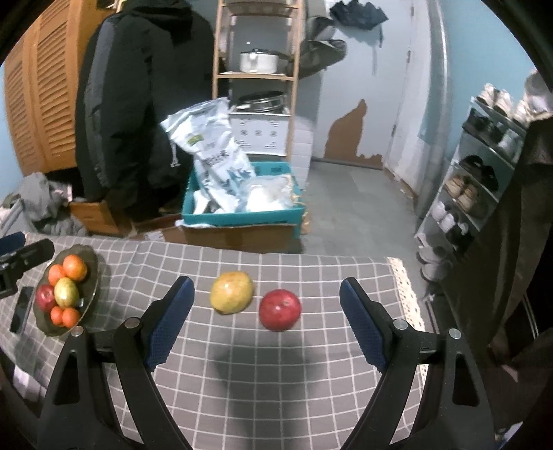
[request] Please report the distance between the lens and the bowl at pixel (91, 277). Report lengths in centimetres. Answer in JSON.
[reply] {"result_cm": 35.9}
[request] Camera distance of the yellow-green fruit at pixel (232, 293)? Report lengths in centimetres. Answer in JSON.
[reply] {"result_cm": 32.4}
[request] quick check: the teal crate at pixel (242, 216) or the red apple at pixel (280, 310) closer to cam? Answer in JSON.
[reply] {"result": "red apple"}
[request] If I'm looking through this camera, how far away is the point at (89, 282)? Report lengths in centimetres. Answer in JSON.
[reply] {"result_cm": 35.0}
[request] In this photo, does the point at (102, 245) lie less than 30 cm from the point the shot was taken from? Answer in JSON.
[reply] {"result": false}
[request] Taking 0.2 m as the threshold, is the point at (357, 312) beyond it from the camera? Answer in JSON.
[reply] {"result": false}
